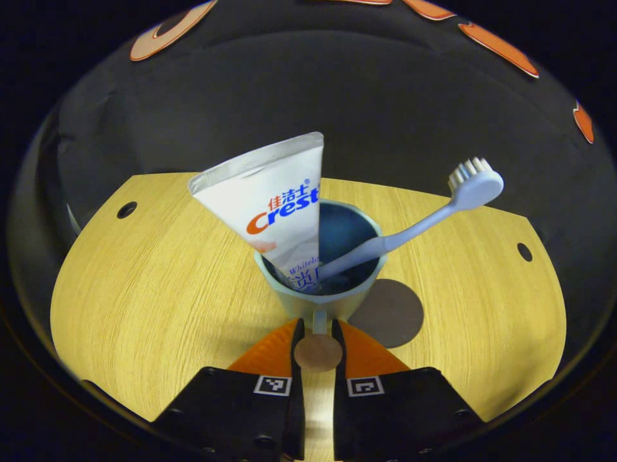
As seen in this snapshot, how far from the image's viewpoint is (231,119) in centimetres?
27.7

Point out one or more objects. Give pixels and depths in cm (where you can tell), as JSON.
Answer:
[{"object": "dark coaster", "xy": [391, 314], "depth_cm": 19.9}, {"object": "toothpaste", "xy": [275, 212]}, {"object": "toothbrush", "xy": [477, 189]}, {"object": "desktop", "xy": [159, 308], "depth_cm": 18.6}, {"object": "cup", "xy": [320, 282]}]

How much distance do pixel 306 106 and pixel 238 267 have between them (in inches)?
10.65

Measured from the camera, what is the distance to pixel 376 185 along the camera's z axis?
14.59 inches

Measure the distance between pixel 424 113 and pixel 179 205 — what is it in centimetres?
43.2

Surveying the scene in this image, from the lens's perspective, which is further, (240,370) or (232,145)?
(232,145)

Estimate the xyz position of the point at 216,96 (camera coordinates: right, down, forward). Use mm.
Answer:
(-149, -247, 239)

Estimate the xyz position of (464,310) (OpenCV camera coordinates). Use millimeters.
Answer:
(208, 120, 196)

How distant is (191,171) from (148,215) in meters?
0.152

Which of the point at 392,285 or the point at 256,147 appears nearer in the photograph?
the point at 392,285

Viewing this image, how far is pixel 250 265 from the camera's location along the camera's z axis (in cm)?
24.1

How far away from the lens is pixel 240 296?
21.2cm

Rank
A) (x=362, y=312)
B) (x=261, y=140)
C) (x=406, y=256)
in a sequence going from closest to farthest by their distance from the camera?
1. (x=362, y=312)
2. (x=406, y=256)
3. (x=261, y=140)

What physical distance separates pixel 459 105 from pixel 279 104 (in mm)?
270

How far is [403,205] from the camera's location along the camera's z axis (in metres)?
0.337

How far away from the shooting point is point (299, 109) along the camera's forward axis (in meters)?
0.255

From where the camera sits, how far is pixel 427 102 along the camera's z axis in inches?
7.85

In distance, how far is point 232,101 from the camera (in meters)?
0.247
